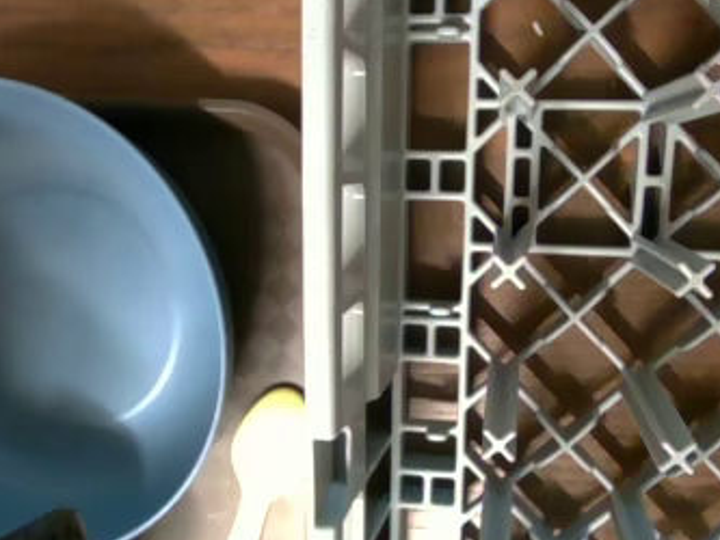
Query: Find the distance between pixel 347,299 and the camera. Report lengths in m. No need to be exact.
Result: 0.22
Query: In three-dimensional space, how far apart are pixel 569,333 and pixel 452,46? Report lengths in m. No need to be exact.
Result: 0.13
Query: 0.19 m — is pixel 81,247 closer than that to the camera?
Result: No
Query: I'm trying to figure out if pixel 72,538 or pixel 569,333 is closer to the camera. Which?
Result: pixel 72,538
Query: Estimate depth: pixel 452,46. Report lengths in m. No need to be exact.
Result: 0.28
